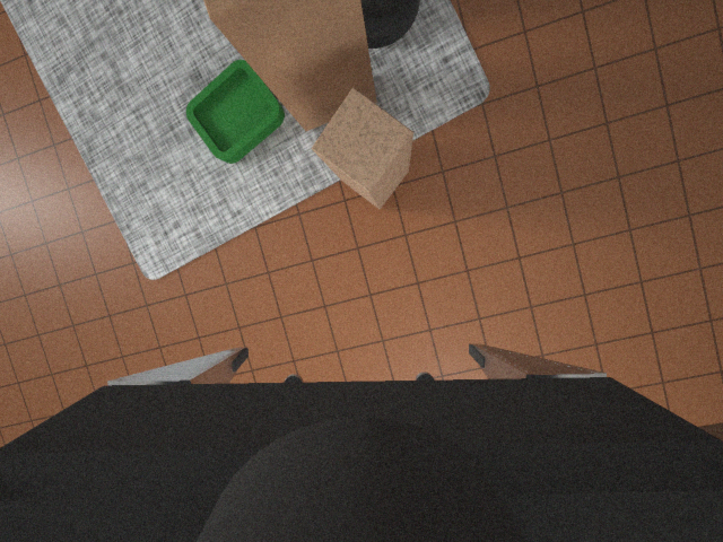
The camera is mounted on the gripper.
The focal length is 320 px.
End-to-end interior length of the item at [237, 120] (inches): 3
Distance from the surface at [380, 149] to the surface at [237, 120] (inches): 8
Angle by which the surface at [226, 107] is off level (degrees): 0
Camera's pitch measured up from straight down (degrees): 9
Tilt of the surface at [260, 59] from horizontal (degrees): 90
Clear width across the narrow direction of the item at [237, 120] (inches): 2
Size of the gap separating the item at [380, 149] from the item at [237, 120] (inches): 4
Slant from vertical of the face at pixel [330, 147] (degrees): 90
